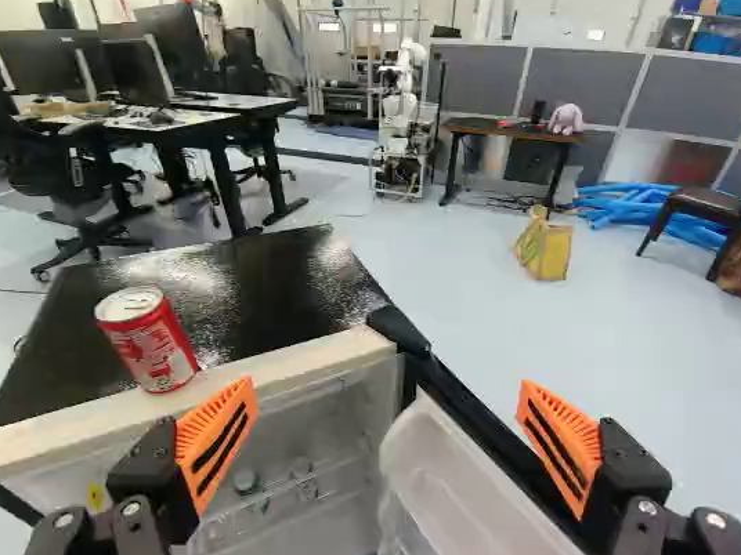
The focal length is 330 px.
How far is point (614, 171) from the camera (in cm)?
284.3
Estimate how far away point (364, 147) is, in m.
4.580
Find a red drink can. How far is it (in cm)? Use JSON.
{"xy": [149, 341], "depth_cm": 30.6}
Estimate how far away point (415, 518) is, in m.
0.421
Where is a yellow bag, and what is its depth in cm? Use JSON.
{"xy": [546, 251], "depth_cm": 197.1}
